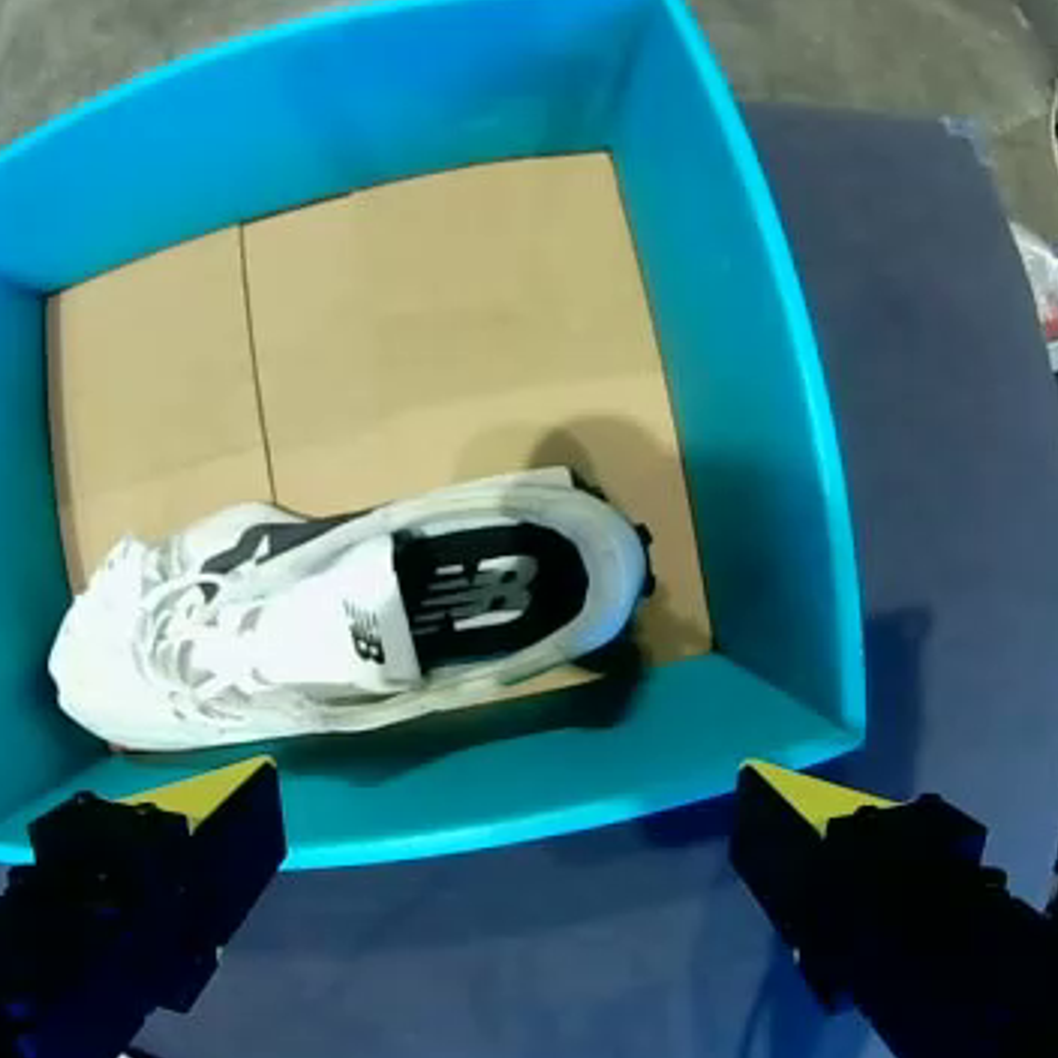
> To move the view from the shoe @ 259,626 over to the dark insole, should the frame pan right or left?
Right
> If air were blown at the box @ 320,109 from the photo's middle outward, which way would the box @ 320,109 be pushed, left or right?
Left
> If you cut the photo in half but wanted to keep the shoe, which half would you keep, left or right?
Left
> Would cropping away the right half of this picture keep the white tongue in view?
Yes
